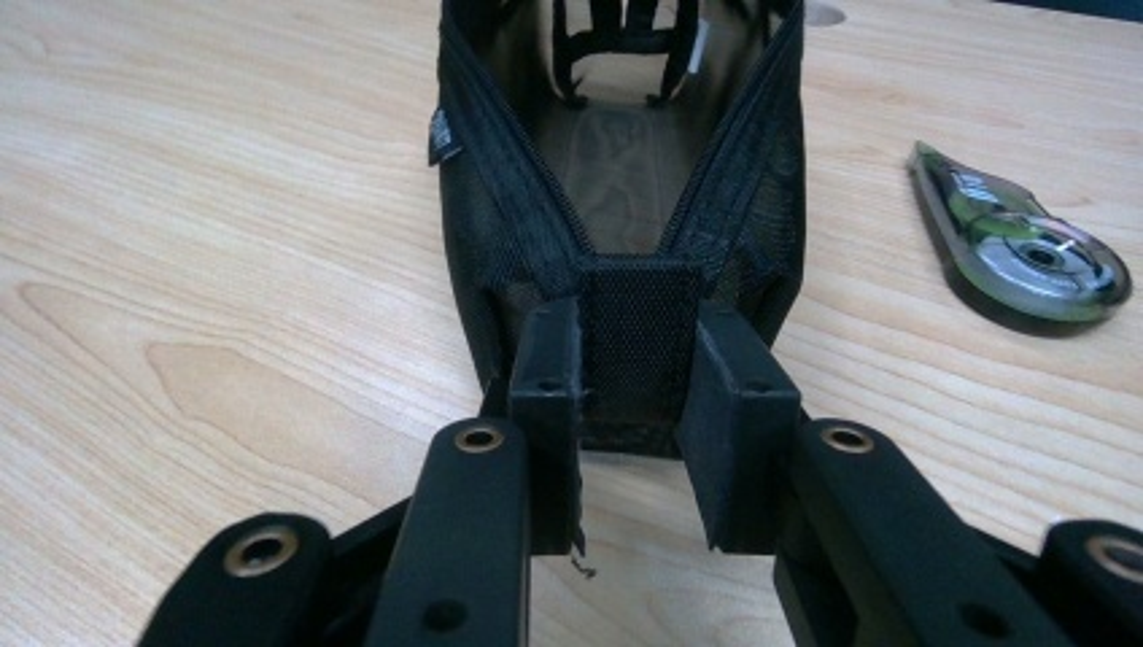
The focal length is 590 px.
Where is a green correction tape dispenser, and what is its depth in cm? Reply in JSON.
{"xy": [1033, 262], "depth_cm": 18.5}
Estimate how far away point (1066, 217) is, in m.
0.228
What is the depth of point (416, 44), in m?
0.332
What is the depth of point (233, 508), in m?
0.139
